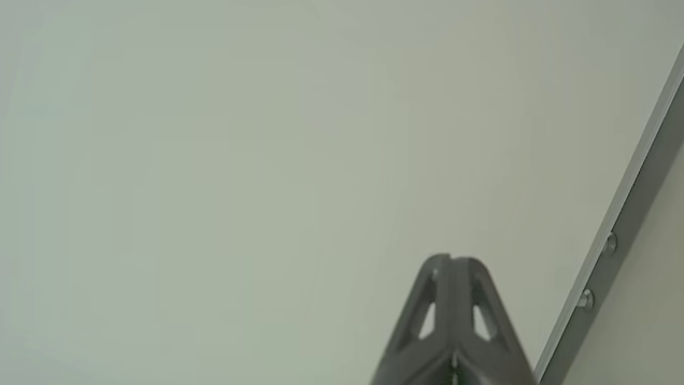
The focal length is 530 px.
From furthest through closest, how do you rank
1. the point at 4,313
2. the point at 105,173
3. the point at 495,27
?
the point at 4,313, the point at 105,173, the point at 495,27

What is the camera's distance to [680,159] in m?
0.663

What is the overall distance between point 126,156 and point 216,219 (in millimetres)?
124

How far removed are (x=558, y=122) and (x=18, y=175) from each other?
2.090ft

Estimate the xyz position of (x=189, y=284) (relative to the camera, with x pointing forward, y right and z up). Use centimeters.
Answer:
(74.2, -19.9, -12.4)

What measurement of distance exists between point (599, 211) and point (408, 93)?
12.63 inches

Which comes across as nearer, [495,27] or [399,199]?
[495,27]

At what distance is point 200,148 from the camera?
65.4cm

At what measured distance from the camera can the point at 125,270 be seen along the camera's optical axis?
2.391 feet

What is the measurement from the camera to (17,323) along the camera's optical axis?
2.513 feet

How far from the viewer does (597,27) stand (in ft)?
1.907

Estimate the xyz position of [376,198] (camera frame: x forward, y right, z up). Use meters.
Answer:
(0.685, 0.046, -0.008)

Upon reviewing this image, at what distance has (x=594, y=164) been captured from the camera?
0.659 meters

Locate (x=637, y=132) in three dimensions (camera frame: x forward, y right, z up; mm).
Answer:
(637, 380, 79)

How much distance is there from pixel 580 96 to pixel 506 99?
0.309 feet

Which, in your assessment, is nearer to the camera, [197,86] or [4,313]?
[197,86]

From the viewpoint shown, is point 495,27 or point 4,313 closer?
point 495,27

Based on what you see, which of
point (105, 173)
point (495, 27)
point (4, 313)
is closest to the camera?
point (495, 27)

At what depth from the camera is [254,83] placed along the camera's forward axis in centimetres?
62.0

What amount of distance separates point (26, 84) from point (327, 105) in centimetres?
31.2

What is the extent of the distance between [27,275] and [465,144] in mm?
576

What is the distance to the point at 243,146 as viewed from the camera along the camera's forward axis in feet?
2.145

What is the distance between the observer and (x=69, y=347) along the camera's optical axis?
78.9 cm
